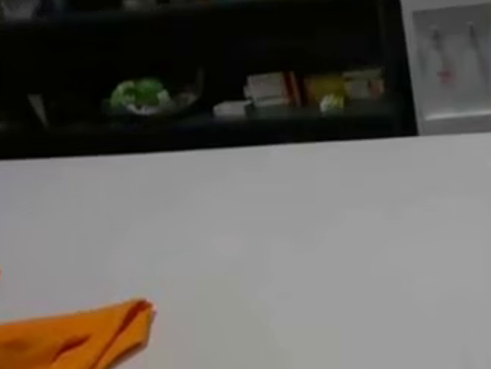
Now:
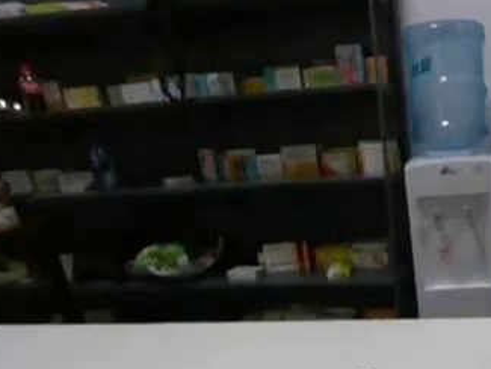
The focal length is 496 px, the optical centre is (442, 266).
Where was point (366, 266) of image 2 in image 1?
[361, 97]
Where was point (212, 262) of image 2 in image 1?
[195, 97]
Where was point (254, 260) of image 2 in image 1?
[240, 95]
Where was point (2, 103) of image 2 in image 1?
out of view
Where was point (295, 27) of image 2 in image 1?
out of view
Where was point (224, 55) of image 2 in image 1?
out of view
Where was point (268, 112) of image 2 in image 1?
out of view
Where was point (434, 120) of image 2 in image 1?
out of view
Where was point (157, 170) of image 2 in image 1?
out of view
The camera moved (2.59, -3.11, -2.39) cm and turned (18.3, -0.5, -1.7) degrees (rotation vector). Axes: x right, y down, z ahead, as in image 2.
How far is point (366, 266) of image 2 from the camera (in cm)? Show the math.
Same point in image 1: (361, 97)
Lens distortion: small
With the camera's turn undone = (361, 97) rotated by (-18.3, 0.5, 1.7) degrees = (372, 260)
Shift in x = 372 − 366 = 6 px, too small to triangulate
Depth by eye ≈ 196.2 cm
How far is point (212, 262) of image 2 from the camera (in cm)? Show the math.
Same point in image 1: (195, 97)
Lens distortion: small
With the camera's turn undone = (195, 97) rotated by (-18.3, 0.5, 1.7) degrees = (216, 255)
Shift in y = 255 − 262 = -7 px, too small to triangulate
Depth by eye ≈ 203.9 cm
